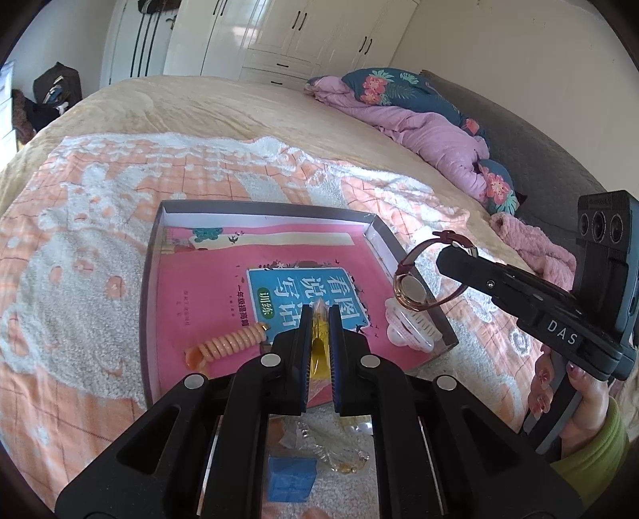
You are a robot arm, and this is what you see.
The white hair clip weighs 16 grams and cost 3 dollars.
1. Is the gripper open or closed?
Nearly closed
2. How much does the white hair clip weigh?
The white hair clip weighs 16 grams.
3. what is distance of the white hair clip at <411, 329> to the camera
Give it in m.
Approx. 0.238 metres
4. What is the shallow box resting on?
It is resting on a bed with a patterned cover.
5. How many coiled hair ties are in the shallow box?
There is one coiled hair tie in the box.
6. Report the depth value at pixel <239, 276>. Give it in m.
Approx. 0.242 metres
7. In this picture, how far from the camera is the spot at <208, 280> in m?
Approx. 0.226 metres
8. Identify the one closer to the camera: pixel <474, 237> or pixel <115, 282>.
Pixel <115, 282>
